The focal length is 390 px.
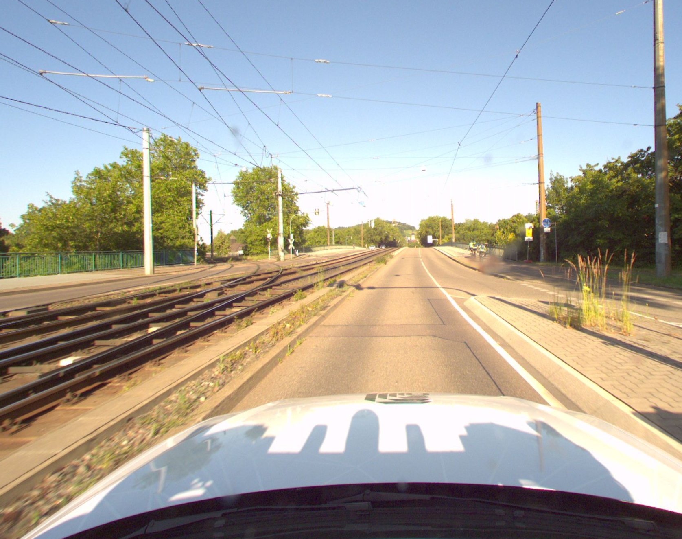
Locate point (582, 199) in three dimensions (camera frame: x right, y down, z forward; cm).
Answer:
(1505, -427, 2259)

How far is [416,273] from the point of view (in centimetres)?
2301

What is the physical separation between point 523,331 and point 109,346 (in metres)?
6.54

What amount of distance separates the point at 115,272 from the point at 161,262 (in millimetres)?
7218

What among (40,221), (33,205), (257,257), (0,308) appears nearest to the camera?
(0,308)

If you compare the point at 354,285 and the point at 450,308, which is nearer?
the point at 450,308

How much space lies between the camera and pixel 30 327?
889 centimetres

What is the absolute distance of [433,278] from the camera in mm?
19148

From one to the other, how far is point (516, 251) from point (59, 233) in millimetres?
32552

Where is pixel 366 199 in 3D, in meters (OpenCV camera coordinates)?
(2.85, -7.38, 41.38)

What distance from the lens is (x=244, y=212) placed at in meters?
70.1

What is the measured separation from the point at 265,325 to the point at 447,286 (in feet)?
31.7

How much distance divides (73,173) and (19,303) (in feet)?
64.4

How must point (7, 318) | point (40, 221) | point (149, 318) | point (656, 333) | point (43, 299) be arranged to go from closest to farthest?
point (656, 333) → point (149, 318) → point (7, 318) → point (43, 299) → point (40, 221)

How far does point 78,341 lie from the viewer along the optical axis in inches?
285

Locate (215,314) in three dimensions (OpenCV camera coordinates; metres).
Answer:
(-2.75, 0.95, 9.39)

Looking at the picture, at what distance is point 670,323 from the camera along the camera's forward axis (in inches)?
244

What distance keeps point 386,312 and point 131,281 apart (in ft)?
50.8

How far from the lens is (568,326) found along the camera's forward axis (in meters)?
6.17

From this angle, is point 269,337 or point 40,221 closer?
point 269,337

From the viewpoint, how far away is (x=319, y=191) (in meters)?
42.3

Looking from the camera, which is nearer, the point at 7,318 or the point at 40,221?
the point at 7,318

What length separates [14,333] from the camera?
24.8 ft
